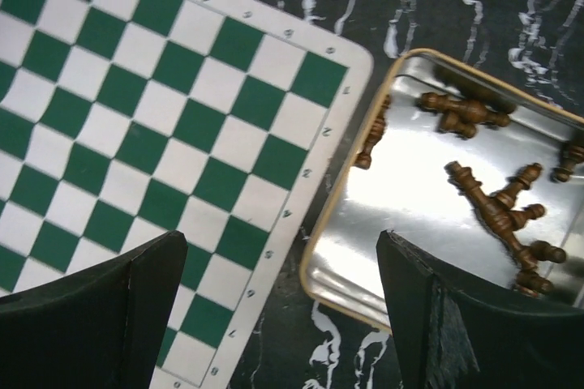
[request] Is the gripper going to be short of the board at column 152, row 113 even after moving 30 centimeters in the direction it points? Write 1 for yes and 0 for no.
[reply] 0
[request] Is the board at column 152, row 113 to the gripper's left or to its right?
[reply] Left
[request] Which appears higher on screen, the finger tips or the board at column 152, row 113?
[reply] The board at column 152, row 113
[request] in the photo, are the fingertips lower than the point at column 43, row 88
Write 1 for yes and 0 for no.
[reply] 1
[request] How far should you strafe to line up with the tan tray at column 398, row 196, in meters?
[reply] Right 0.090 meters
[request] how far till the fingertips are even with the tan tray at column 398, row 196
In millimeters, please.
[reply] 97 millimeters
